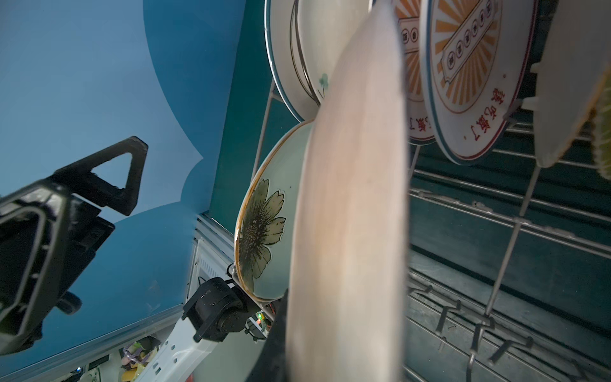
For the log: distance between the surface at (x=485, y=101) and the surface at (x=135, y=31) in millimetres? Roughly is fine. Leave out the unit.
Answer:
610
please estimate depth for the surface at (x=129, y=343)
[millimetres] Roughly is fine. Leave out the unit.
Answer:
567
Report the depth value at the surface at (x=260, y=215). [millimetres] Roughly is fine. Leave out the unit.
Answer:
201
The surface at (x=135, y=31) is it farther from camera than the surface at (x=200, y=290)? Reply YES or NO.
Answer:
YES
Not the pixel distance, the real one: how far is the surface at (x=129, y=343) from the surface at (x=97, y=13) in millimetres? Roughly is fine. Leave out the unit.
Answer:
720
